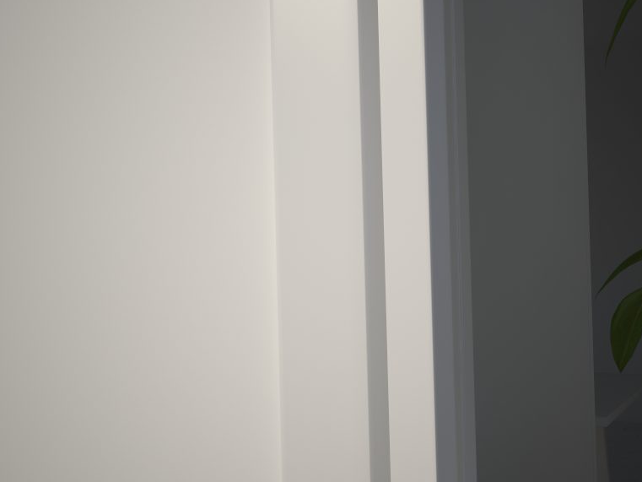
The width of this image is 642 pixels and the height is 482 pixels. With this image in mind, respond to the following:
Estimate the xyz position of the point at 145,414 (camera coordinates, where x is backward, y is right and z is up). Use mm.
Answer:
(-348, -81, -81)

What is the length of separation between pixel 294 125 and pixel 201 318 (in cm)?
10

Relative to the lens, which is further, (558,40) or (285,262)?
(558,40)

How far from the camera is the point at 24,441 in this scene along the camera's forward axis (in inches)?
15.5

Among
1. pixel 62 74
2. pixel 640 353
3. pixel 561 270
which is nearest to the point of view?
pixel 62 74

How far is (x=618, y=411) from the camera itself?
76.1 inches

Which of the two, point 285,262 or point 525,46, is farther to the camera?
point 525,46

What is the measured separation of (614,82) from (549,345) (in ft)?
15.7

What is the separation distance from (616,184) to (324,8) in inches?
201

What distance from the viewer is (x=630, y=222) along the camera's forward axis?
4937mm

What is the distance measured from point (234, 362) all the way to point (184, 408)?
0.04 meters

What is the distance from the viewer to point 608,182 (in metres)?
5.02

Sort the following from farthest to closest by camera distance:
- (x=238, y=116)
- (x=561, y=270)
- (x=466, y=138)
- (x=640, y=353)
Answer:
(x=640, y=353) → (x=561, y=270) → (x=238, y=116) → (x=466, y=138)

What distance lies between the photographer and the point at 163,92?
1.14ft

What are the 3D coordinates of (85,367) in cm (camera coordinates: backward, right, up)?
(-37, -12, -6)

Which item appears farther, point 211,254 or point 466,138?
point 211,254

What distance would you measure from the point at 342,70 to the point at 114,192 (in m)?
0.14

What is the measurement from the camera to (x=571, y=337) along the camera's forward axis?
829 millimetres

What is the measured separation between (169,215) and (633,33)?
518 cm

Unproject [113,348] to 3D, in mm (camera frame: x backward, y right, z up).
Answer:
(-360, -99, -51)

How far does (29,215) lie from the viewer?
395mm

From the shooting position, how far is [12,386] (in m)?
0.40

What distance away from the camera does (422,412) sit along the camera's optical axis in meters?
0.27
